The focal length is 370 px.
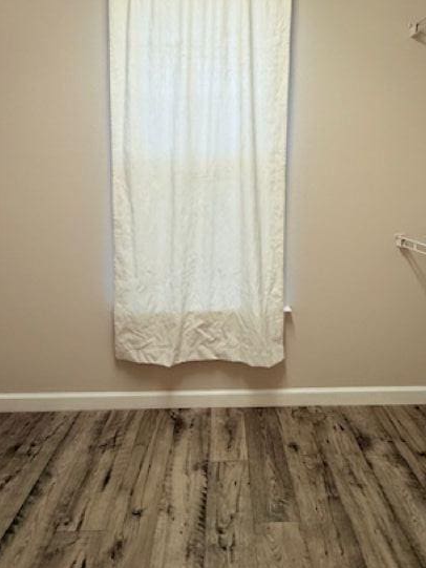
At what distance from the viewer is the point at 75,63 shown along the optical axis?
1.66 meters

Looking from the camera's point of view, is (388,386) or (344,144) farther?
(388,386)

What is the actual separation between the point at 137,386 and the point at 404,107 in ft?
6.48

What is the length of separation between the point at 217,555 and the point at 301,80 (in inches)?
75.7

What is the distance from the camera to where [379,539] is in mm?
1394

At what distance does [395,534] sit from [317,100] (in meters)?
1.78

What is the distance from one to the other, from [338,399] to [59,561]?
4.57 feet

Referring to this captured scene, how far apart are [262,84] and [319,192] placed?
59 centimetres

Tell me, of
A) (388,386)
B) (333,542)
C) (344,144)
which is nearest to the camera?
(333,542)

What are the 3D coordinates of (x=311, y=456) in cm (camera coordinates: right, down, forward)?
(44, 74, 176)

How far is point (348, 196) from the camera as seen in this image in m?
1.81

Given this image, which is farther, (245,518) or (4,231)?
(4,231)

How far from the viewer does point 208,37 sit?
1555 mm

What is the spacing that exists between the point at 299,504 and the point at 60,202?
5.48 feet

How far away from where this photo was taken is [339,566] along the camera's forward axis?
1315mm

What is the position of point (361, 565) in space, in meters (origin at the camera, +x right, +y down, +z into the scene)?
(0.48, 0.88, 1.31)

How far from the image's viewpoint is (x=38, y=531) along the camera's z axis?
148 centimetres

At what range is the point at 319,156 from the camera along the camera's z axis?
5.76 ft

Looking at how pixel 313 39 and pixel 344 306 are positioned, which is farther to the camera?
pixel 344 306

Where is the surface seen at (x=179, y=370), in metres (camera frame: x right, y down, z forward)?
(-0.17, 0.43, 2.06)

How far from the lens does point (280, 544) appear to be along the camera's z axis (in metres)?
1.39

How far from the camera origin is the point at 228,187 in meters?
1.75

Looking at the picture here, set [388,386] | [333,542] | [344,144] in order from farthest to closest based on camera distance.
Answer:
1. [388,386]
2. [344,144]
3. [333,542]
